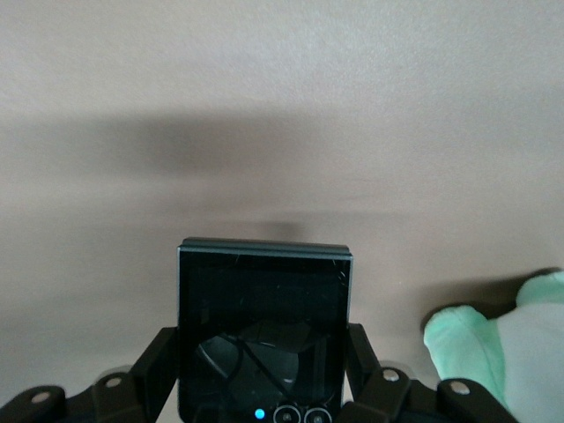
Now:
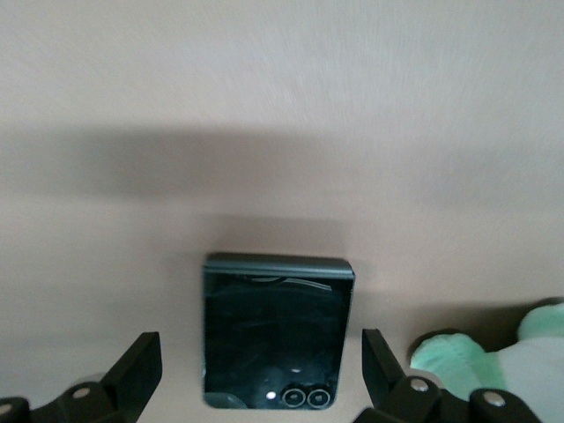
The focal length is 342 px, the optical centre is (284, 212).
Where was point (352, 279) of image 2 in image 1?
moved
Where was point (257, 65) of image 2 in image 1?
[270, 93]
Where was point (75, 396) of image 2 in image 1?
on the gripper
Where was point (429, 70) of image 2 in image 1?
[422, 81]
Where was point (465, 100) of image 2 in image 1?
[456, 104]
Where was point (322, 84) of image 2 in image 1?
[327, 103]
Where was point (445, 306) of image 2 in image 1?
[450, 283]
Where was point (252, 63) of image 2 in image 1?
[265, 92]
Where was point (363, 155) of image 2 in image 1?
[369, 161]
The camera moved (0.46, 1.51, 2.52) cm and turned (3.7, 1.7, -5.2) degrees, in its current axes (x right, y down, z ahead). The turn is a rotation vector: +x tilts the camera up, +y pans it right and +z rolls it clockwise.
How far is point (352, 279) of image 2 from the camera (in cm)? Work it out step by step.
Match in image 1: it moved, so can't triangulate
Depth by eye: about 16.0 cm
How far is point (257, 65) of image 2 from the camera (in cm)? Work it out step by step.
Match in image 1: (270, 93)
Lens distortion: small
Without the rotation = (270, 93) rotated by (-3.7, -1.7, 5.2) degrees = (270, 116)
Parallax in y = 116 - 65 = 51 px
Pixels from centre = 116 - 212 = -96 px
Depth = (focal length * move down - pixels from centre * move ahead) / parallax = (342 * 1.51 - (-96) * 2.52) / 51 = (516.42 - (-241.92)) / 51 = 758.34 / 51 = 14.9 cm
